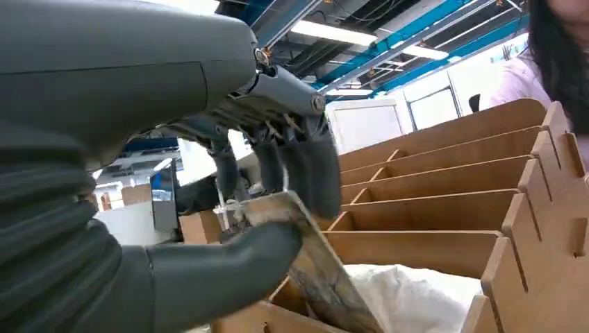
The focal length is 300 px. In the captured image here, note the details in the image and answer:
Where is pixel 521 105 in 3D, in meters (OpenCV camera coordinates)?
(0.131, -0.037, 0.173)

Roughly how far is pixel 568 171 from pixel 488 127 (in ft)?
0.163

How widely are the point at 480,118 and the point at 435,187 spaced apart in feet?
0.205

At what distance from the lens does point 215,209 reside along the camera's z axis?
1064mm

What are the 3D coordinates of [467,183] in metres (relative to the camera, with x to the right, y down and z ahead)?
(0.088, 0.008, 0.155)

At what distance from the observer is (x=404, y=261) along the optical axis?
13.6cm

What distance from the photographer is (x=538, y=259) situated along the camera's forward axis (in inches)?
4.42

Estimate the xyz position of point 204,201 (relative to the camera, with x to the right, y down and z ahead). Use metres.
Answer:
(-0.346, 0.122, 1.084)

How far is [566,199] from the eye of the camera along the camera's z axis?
140 millimetres

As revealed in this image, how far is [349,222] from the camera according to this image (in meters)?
0.191

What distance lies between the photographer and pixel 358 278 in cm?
13.7

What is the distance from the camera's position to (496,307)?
0.089 metres

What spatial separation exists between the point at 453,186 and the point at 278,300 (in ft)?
0.369

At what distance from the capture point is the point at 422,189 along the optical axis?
176 millimetres

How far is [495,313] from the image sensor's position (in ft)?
0.292
